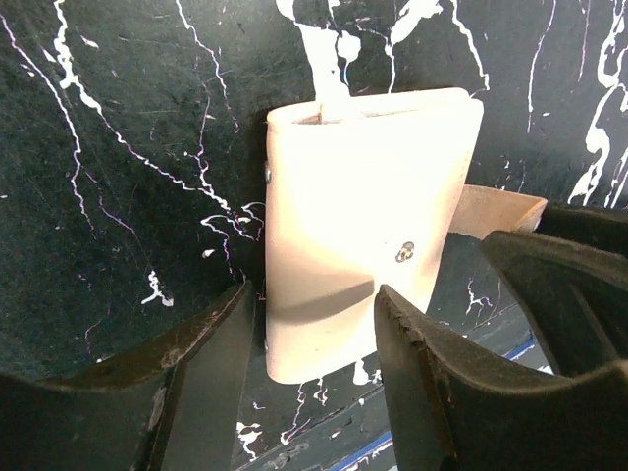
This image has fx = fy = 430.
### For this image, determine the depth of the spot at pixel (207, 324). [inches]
approximately 4.0 inches

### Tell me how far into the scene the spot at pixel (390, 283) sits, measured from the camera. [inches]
approximately 6.2 inches

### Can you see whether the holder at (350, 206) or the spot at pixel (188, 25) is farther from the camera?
the holder at (350, 206)

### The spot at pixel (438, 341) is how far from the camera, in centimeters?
approximately 9.1 centimeters

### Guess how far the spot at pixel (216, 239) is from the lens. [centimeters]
approximately 13.2 centimeters

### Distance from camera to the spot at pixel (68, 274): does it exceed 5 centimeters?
yes

